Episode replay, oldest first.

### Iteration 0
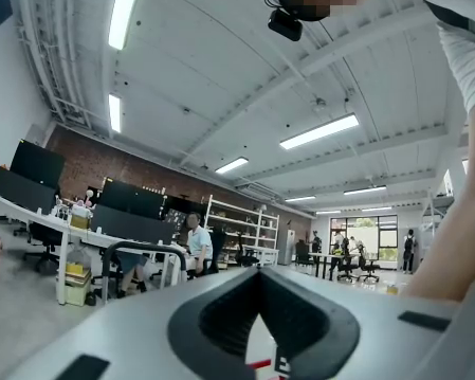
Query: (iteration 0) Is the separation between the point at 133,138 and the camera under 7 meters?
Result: yes

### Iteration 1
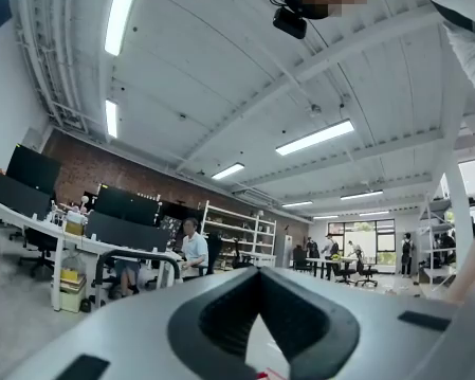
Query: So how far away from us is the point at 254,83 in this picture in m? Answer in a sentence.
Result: From the lens, the point at 254,83 is about 1.73 meters away.
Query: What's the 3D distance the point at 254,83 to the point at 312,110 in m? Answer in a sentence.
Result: The straight-line distance between the point at 254,83 and the point at 312,110 is 0.79 meters.
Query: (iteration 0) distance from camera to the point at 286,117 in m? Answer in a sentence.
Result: The estimated depth of the point at 286,117 from the camera is 2.25 meters.
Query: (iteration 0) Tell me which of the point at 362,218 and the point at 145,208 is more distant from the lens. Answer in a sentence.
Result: Of the point at 362,218 and the point at 145,208, the camera is farther from the point at 362,218.
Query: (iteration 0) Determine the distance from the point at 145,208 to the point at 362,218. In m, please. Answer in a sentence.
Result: The distance separating the point at 145,208 and the point at 362,218 is roughly 5.26 meters.
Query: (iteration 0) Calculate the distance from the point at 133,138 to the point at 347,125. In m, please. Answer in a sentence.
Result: Measured in 3D, the distance from the point at 133,138 to the point at 347,125 is 4.32 meters.
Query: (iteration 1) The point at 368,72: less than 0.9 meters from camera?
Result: no
